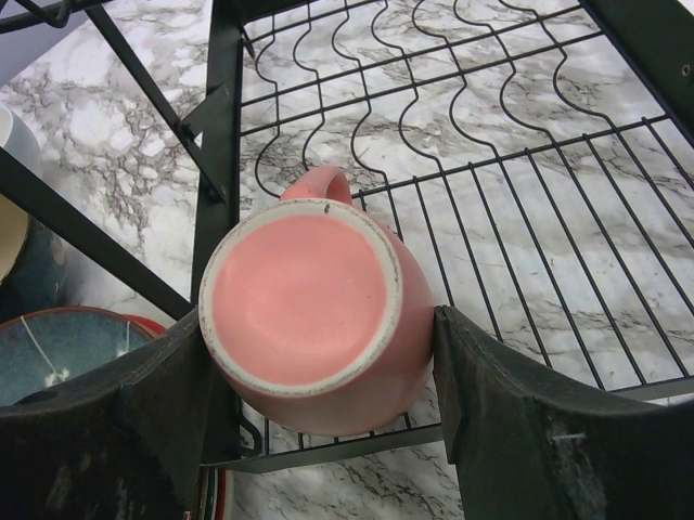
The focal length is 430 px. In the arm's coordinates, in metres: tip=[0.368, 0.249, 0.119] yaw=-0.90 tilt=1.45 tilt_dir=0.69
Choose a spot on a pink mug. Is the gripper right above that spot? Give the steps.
Pink mug: pixel (317, 302)
Going straight down, the gripper lands at: (333, 318)
Gap right in the image ≈ 0.004 m
Gap up in the image ≈ -0.012 m (as if seen from straight overhead; perspective puts the point's pixel above the landing spot)
Image right, in the arm's axes = (cos(yaw), sin(yaw)) = (cos(-0.90), sin(-0.90)) = (0.622, -0.783)
Image up, in the arm's axes = (-sin(yaw), cos(yaw)) = (0.783, 0.622)
Move = gap right * image right + gap up * image up = 0.004 * (0.622, -0.783) + (-0.012) * (0.783, 0.622) = (-0.007, -0.011) m
New position = tip + move = (0.368, 0.249) + (-0.007, -0.011) = (0.361, 0.238) m
Length of the move = sqrt((-0.007)^2 + (-0.011)^2) = 0.013 m
Lined up (within 0.02 m)? 0.013 < 0.02, so yes
